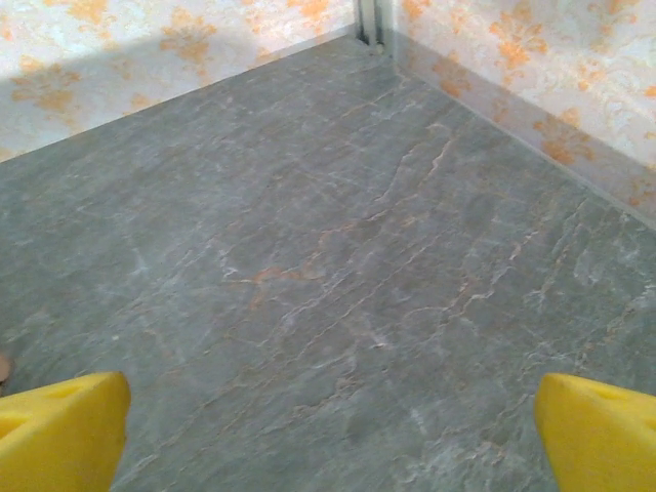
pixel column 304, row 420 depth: 7 in
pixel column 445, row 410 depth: 7 in
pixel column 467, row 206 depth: 10 in
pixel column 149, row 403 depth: 8 in
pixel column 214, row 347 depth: 8 in
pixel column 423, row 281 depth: 9 in
